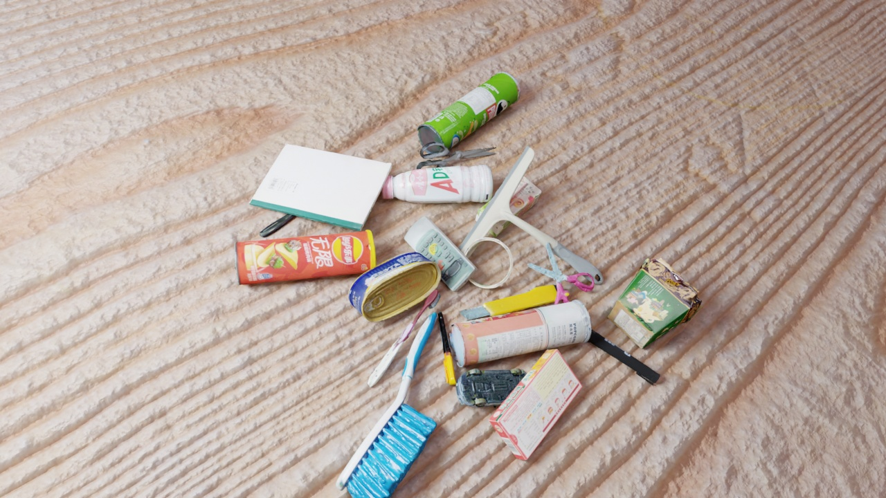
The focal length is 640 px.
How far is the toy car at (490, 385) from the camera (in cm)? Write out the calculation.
Opposite edges: (456, 380), (521, 379)
Real size across the line of sight ≈ 9.9 cm
Apparent size = sqrt((521 - 456)^2 + (380 - 379)^2) = 65 px
Depth = focal length * real size / apparent size = 640 * 9.9 / 65 = 97.5 cm
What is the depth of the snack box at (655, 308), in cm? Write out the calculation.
Opposite edges: (680, 275), (625, 333)
Real size across the line of sight ≈ 13.3 cm
Apparent size = sqrt((680 - 625)^2 + (333 - 275)^2) = 80 px
Depth = focal length * real size / apparent size = 640 * 13.3 / 80 = 106.4 cm
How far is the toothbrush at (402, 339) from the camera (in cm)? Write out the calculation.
Opposite edges: (438, 291), (368, 386)
Real size across the line of sight ≈ 18.3 cm
Apparent size = sqrt((438 - 368)^2 + (386 - 291)^2) = 118 px
Depth = focal length * real size / apparent size = 640 * 18.3 / 118 = 99.3 cm
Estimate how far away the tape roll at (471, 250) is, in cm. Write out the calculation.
Opposite edges: (488, 236), (488, 289)
Real size across the line of sight ≈ 9.0 cm
Apparent size = 289 - 236 = 53 px
Depth = focal length * real size / apparent size = 640 * 9.0 / 53 = 108.7 cm
